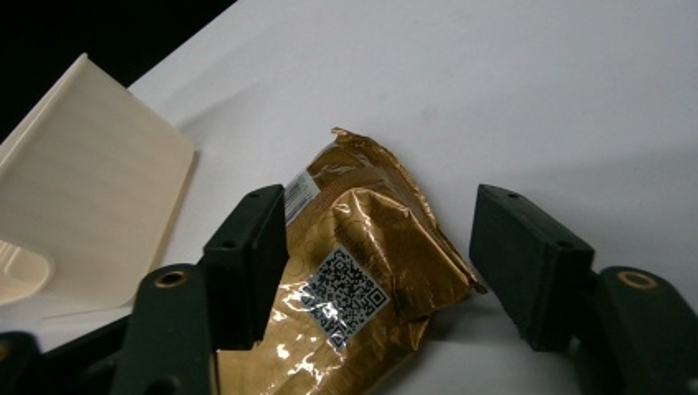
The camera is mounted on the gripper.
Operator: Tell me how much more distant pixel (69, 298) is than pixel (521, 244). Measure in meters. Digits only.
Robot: 0.121
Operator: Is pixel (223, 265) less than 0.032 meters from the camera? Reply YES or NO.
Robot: NO.
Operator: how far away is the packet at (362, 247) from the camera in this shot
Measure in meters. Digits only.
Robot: 0.090
